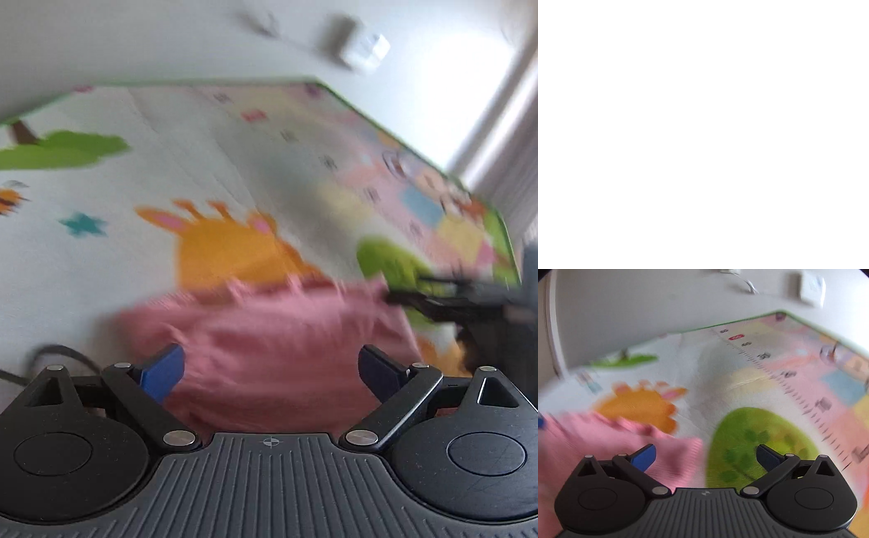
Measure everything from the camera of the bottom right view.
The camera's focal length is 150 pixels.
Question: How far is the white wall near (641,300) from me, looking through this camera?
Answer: approx. 0.599 m

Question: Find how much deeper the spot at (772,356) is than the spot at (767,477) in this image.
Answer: approx. 0.253 m

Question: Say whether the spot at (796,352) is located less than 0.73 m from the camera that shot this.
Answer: yes

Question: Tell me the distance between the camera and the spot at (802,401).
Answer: approx. 0.200 m

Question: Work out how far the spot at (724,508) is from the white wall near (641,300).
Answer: approx. 0.886 m

